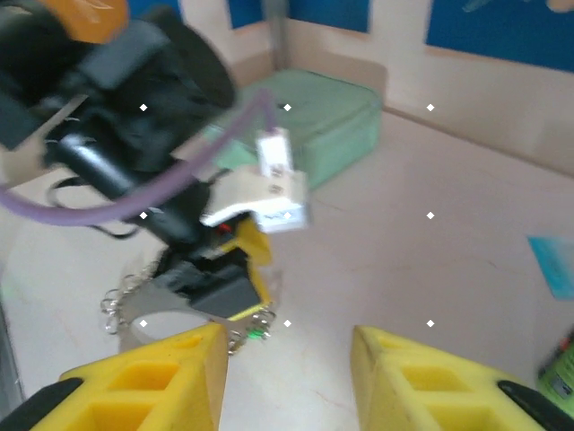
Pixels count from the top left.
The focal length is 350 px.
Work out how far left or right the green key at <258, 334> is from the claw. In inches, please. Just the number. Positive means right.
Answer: -1.2
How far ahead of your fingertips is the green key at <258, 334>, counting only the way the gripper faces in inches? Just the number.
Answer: 8.0
